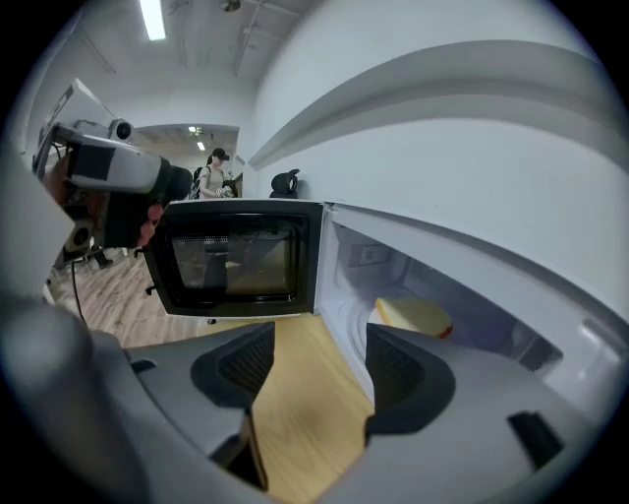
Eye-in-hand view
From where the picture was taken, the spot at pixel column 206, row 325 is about twenty-six centimetres away.
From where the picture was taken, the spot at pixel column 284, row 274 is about twenty-nine centimetres away.
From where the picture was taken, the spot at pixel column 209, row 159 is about one hundred fifty centimetres away.
